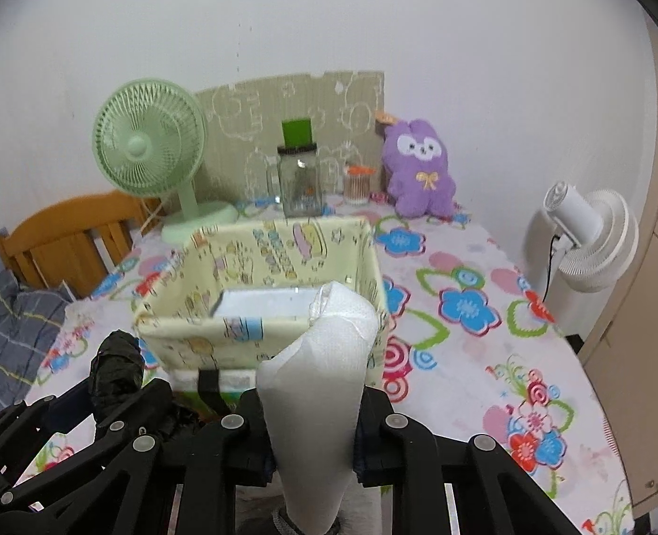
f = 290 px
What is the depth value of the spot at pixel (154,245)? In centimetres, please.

About 52 cm.

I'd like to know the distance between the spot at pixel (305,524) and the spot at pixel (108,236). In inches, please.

About 34 in.

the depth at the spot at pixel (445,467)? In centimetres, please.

About 6 cm.

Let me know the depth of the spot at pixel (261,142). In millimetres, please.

About 594 mm.

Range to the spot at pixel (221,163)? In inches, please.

About 24 in.

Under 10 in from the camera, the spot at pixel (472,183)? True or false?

False.

